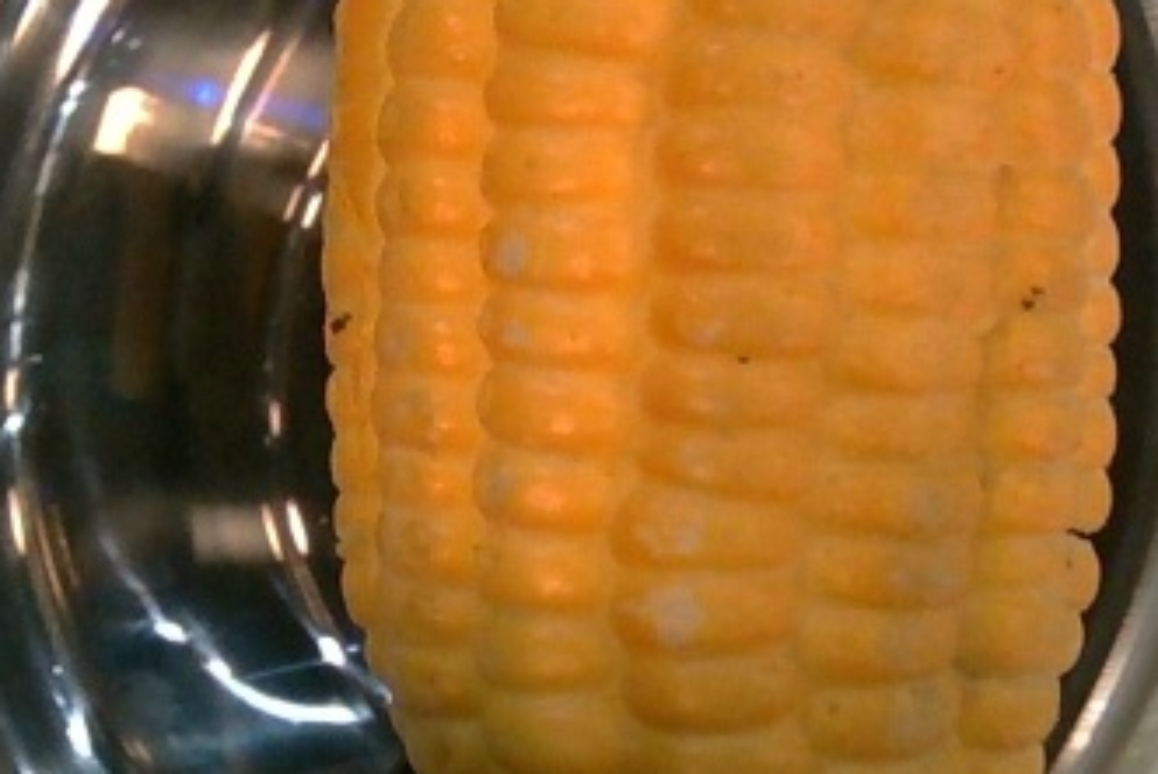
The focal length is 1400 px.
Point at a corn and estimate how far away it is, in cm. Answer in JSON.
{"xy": [729, 334], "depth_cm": 6.7}
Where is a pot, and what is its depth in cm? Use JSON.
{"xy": [19, 583], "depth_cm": 28.0}
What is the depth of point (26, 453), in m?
0.28
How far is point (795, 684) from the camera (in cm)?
6.8
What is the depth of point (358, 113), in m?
0.07
